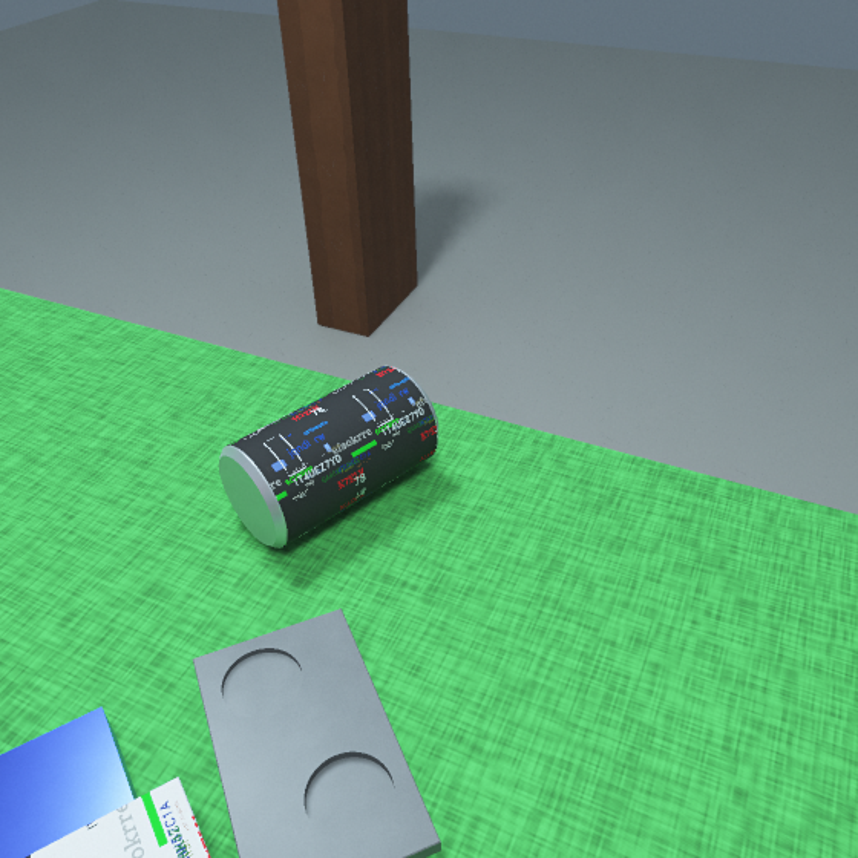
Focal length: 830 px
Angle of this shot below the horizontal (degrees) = 39 degrees
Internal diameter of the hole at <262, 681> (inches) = 1.6 inches
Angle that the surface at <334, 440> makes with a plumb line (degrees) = 55 degrees
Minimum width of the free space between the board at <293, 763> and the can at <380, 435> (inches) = 1.9 inches
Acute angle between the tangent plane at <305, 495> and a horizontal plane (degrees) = 69 degrees
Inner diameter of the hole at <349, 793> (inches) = 1.6 inches
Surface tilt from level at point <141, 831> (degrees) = 8 degrees
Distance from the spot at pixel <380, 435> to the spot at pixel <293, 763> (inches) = 7.3 inches
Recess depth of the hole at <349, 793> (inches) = 0.2 inches
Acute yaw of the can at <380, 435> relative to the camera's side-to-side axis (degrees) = 42 degrees
